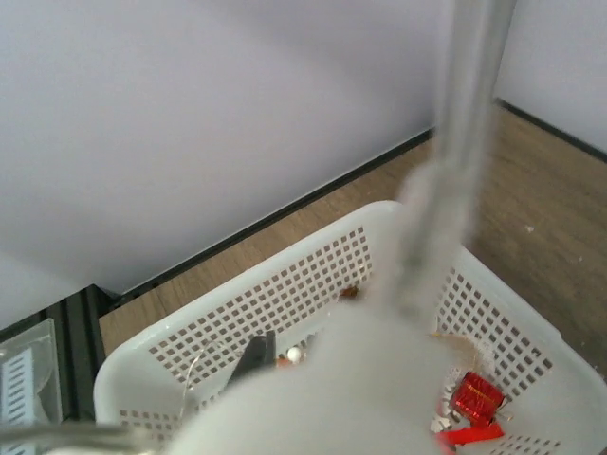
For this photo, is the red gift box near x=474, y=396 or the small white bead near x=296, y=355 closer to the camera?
The red gift box.
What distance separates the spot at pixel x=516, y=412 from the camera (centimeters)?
32.4 cm.
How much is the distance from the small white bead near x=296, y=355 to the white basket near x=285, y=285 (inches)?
3.3 in.
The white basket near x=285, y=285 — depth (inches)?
15.4 in.
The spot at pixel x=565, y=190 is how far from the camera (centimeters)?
49.5 cm.
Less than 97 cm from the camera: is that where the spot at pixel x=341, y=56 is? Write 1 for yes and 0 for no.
1
